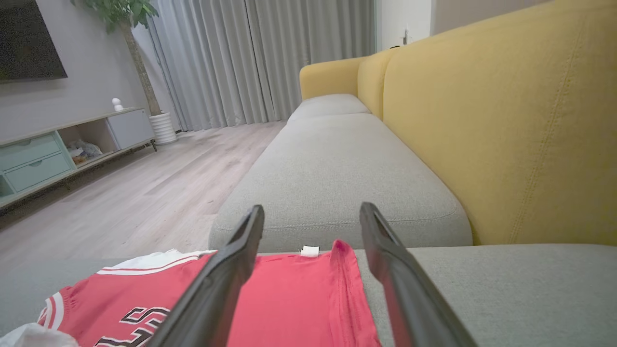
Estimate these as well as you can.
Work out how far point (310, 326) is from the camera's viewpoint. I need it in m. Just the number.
0.23
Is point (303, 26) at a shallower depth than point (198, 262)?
no
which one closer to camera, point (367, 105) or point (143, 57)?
point (367, 105)
